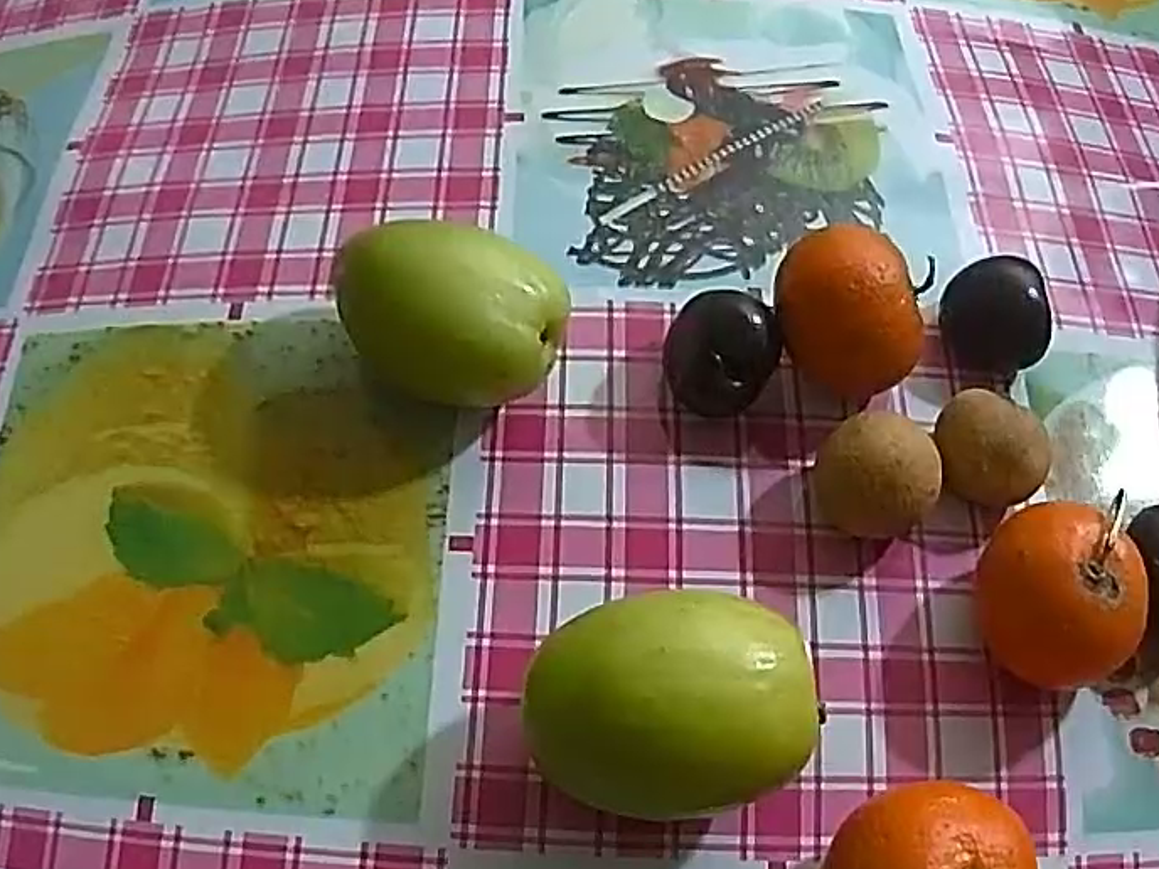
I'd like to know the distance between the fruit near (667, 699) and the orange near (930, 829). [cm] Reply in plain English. Somewhere around 5.0 cm.
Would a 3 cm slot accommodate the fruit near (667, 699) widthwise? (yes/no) no
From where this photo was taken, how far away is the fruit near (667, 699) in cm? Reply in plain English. Approximately 16.2 cm.
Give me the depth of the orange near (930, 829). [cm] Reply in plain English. Close to 15.3 cm.
